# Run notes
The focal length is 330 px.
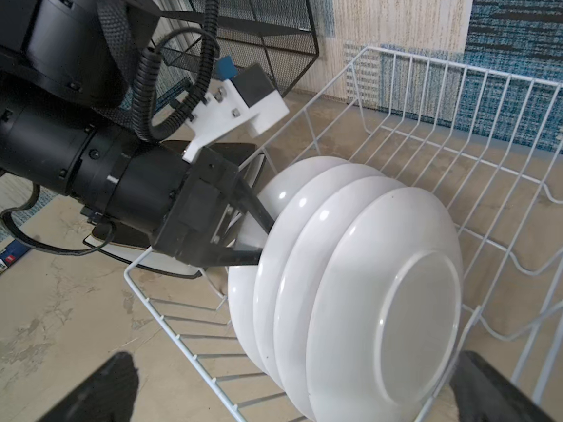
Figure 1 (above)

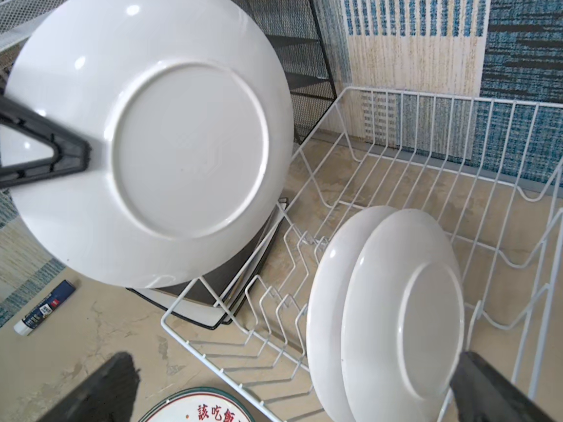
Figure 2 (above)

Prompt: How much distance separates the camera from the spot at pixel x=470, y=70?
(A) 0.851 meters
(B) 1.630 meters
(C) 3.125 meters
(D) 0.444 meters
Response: D

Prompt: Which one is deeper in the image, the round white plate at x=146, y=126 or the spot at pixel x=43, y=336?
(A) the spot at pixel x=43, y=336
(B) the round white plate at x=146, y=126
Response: A

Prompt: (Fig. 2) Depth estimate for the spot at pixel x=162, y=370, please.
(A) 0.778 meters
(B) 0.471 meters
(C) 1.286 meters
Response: B

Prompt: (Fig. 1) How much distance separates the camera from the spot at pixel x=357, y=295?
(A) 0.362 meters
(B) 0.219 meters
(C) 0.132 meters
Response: B

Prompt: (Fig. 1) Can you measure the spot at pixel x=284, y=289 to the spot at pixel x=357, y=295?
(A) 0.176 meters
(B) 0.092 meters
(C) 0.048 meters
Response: C

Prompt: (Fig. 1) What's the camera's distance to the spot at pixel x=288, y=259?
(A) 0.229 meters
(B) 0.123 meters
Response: A

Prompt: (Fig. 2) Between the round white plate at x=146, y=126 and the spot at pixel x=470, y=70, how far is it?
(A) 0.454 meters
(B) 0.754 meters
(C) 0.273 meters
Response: A

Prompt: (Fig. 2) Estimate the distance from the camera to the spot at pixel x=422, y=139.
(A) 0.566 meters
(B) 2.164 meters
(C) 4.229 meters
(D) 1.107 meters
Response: A

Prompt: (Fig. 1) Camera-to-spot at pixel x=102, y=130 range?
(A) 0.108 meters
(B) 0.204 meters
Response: B

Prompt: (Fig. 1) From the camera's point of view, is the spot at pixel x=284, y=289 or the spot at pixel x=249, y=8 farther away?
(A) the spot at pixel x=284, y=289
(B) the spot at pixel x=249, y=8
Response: B

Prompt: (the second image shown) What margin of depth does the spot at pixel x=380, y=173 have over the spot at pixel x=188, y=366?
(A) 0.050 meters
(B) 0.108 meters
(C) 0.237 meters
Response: B

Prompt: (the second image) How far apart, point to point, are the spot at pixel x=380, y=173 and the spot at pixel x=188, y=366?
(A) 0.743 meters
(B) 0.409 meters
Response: B

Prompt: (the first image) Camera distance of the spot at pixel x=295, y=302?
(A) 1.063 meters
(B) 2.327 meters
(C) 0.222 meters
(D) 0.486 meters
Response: C

